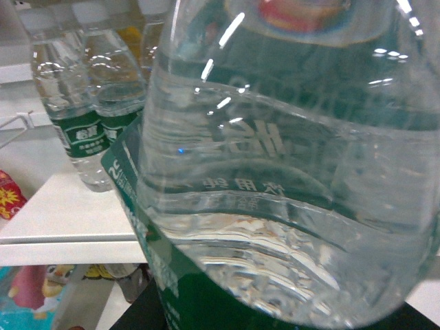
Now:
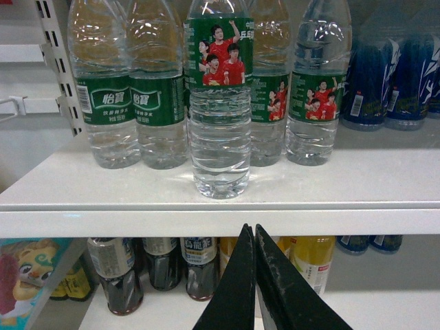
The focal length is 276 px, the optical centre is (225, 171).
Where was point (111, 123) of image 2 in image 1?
[89, 155]
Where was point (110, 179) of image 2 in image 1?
[96, 205]
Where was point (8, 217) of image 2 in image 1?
[11, 249]
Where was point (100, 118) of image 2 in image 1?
[78, 152]
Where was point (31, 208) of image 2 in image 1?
[29, 239]
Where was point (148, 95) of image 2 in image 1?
[115, 131]
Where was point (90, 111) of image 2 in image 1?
[68, 147]
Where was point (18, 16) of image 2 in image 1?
[9, 36]
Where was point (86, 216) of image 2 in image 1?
[73, 246]
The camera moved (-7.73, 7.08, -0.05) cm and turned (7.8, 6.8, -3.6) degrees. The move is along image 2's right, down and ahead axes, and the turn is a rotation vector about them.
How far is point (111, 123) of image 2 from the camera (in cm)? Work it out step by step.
Match in image 1: (89, 155)
Lens distortion: small
Corrected for the turn = (89, 155) rotated by (-7.8, -6.8, 3.6) degrees = (46, 183)
Disparity in x = 46 − 111 = -65 px
Pixels from centre = 46 − 225 = -179 px
Depth = (focal length × move right − pixels from centre × move ahead) / disparity = (276 × (-7.73) − (-179) × (-0.05)) / (-65) = (-2133.48 − 8.95) / (-65) = -2142.43 / (-65) = 33.0 cm
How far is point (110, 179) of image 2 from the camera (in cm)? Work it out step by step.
Match in image 1: (96, 205)
Lens distortion: small
Corrected for the turn = (96, 205) rotated by (-7.8, -6.8, 3.6) degrees = (46, 238)
Disparity in x = 46 − 110 = -64 px
Pixels from centre = 46 − 225 = -179 px
Depth = (focal length × move right − pixels from centre × move ahead) / disparity = (276 × (-7.73) − (-179) × (-0.05)) / (-64) = (-2133.48 − 8.95) / (-64) = -2142.43 / (-64) = 33.5 cm
